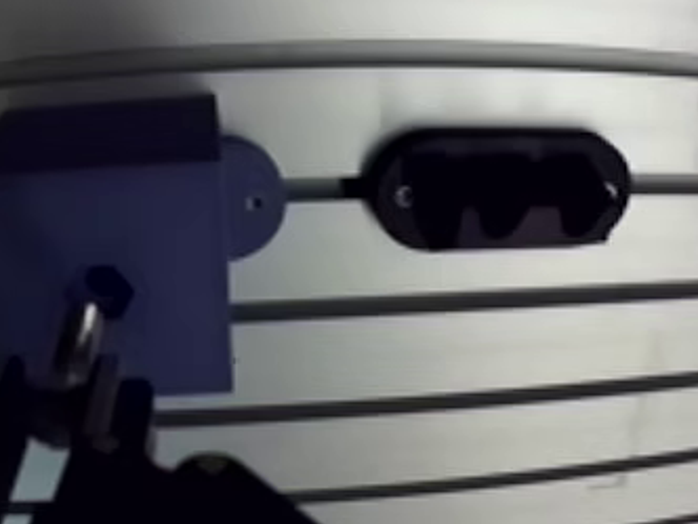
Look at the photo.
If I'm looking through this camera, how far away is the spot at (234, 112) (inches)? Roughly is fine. 11 inches
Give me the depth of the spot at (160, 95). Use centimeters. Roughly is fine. 27 centimeters
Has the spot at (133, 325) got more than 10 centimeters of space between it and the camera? yes
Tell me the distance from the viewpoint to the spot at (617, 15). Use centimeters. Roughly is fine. 28 centimeters
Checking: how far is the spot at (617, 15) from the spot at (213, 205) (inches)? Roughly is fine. 7 inches
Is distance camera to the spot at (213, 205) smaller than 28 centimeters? yes
